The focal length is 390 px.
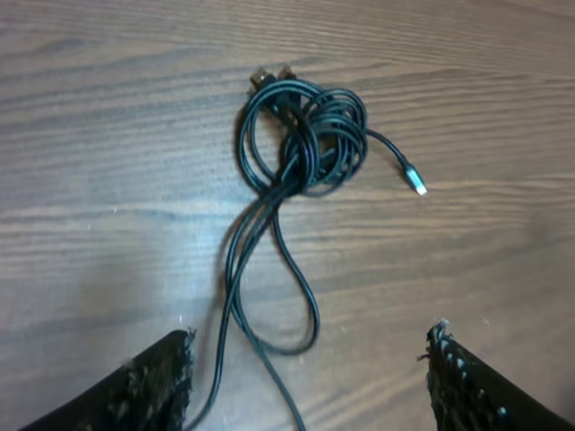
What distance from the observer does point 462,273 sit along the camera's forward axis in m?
0.364

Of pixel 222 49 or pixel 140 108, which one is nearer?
pixel 140 108

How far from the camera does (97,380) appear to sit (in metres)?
0.259

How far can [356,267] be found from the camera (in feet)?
1.078

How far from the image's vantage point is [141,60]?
0.964 feet

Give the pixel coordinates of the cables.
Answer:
[309, 149]

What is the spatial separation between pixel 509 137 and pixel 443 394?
1.331ft

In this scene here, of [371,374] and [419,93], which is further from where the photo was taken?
[419,93]

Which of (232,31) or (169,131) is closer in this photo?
(169,131)

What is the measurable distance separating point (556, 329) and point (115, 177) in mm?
451

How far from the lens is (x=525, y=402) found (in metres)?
0.060

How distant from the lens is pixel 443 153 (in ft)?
1.230

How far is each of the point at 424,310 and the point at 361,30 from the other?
0.876ft

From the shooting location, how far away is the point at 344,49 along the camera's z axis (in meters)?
0.352

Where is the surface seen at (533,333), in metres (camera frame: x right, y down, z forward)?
(0.257, 0.123, 0.384)

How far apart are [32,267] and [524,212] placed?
442 mm

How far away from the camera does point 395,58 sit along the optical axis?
1.213 feet

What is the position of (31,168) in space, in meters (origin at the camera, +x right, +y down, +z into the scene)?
(-0.165, -0.031, 0.263)
